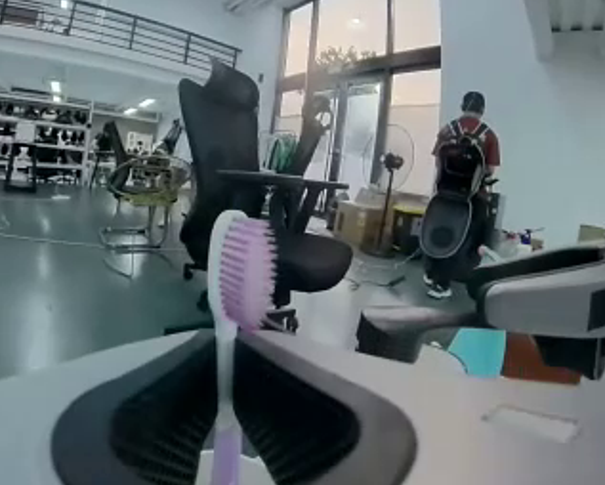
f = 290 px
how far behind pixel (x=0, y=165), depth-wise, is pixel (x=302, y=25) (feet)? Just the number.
6.2

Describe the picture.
A purple and white toothbrush stands upright in front of the camera in a large workshop-like room with office chairs, a fan, tall windows and a person facing away.

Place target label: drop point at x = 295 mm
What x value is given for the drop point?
The drop point's x value is 295 mm.

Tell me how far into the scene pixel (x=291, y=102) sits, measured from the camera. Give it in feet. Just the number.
17.1

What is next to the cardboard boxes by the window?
A standing fan

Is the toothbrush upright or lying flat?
The toothbrush is upright, with its bristles at the top.

